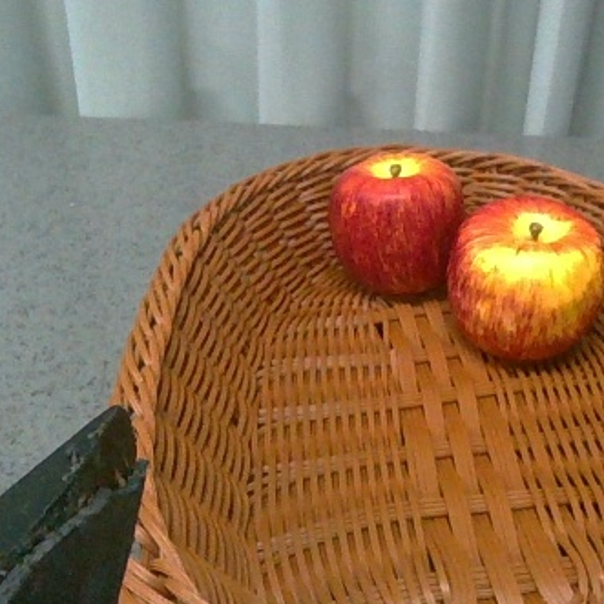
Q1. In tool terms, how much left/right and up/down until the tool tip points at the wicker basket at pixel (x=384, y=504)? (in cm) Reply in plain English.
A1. In its own frame, the gripper should go toward the wicker basket by 0.0 centimeters left and 14.0 centimeters down.

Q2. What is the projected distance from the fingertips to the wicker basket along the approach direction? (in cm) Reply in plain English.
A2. The along-axis distance from the fingertips to the wicker basket works out to 10.8 centimeters.

